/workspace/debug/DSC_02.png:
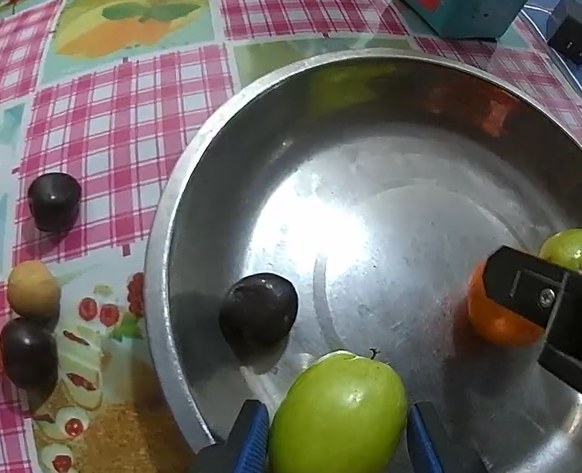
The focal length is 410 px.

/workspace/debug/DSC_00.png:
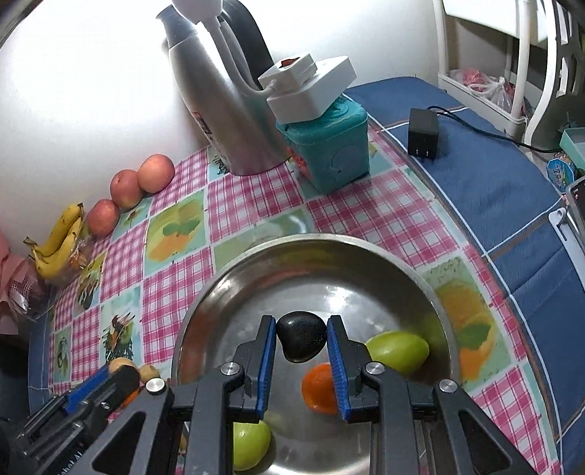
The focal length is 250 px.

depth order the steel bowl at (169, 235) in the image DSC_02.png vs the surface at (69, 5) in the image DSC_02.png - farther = The surface at (69, 5) in the image DSC_02.png
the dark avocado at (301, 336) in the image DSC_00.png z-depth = 4.4 inches
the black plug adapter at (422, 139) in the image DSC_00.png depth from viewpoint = 9.6 inches
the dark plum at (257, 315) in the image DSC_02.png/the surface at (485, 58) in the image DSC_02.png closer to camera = The dark plum at (257, 315) in the image DSC_02.png
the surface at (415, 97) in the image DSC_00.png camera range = 13.8 inches
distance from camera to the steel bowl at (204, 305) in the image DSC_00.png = 8.3 inches
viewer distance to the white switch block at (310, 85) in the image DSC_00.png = 7.2 inches
